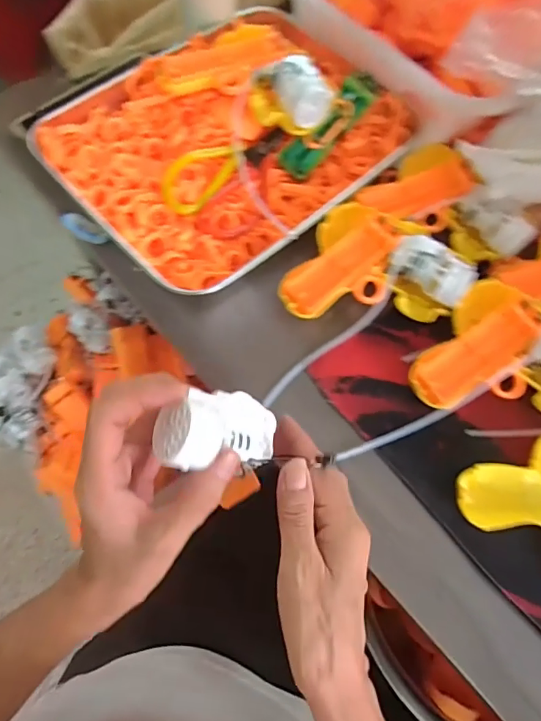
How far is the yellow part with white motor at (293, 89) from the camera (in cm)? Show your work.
Opposite edges: (274, 62), (323, 124)
Real size: about 7.0 cm
Size in pixels = sqrt((323 - 274)^2 + (124 - 62)^2) = 79 px
Focal length: about 480 px
Depth = focal length * real size / size in pixels = 480 * 7.0 / 79 = 42.5 cm
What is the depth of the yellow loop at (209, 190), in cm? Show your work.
Opposite edges: (169, 207), (231, 146)
Real size: about 7.7 cm
Size in pixels = sqrt((231 - 169)^2 + (207 - 146)^2) = 87 px
Depth = focal length * real size / size in pixels = 480 * 7.7 / 87 = 42.5 cm
